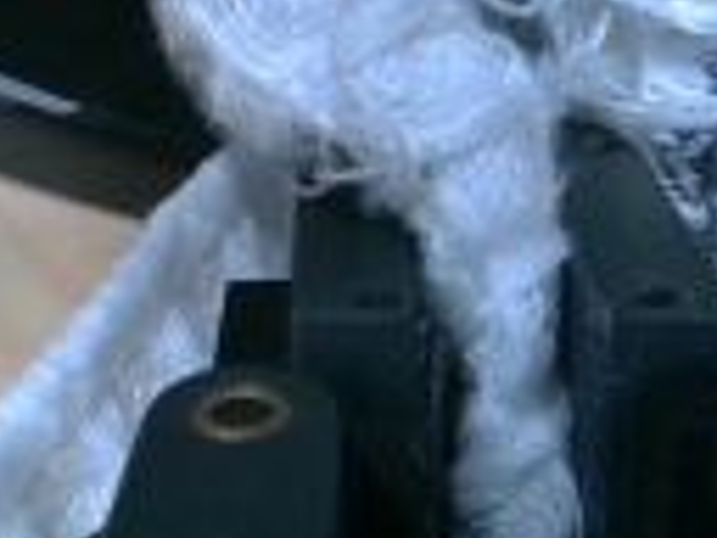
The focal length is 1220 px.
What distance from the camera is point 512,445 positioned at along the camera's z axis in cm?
8.4

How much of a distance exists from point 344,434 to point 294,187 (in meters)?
0.021

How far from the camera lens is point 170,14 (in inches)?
3.48

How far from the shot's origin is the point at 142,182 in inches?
3.63

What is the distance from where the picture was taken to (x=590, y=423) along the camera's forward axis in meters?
0.081

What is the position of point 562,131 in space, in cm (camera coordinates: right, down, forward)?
(1.6, -1.1, 9.5)

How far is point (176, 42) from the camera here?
0.292 feet

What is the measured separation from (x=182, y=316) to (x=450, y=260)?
0.83 inches

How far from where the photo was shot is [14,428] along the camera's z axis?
0.092 m

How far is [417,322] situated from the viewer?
77mm

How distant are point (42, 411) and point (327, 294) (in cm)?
2.6

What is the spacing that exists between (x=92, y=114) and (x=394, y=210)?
24mm

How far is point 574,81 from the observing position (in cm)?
9.4

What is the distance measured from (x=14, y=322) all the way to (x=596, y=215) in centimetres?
4.9

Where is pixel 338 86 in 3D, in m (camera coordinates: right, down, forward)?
(-0.001, -0.013, 0.085)

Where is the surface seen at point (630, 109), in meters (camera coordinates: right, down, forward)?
(0.021, -0.013, 0.094)

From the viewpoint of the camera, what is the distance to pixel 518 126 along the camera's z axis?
0.281ft
